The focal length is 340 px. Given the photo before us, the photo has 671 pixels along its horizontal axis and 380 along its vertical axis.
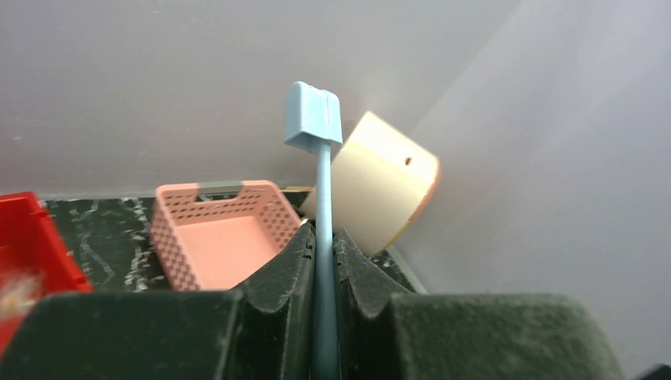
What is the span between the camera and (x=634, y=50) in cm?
56.8

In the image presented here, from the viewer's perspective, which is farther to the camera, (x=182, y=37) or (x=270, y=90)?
(x=270, y=90)

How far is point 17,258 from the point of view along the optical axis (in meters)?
0.379

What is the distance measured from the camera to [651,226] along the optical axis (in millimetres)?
559

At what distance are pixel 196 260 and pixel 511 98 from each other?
0.674 metres

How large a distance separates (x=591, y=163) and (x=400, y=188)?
358mm

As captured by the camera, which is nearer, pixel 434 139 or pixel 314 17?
pixel 314 17

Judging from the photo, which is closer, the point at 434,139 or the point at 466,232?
the point at 466,232

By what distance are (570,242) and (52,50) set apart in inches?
32.63

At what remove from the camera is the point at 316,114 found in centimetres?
13.9

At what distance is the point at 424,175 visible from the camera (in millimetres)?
592

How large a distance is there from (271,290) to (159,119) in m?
0.478

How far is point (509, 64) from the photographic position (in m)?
0.701

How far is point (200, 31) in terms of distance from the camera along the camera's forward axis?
0.423m

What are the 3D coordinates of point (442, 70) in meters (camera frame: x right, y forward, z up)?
(0.252, 0.757, 0.272)

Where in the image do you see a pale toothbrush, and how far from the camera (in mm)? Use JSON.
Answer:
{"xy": [314, 116], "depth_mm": 139}

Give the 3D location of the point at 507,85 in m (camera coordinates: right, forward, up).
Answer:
(0.370, 0.705, 0.223)

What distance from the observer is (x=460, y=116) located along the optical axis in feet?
2.537
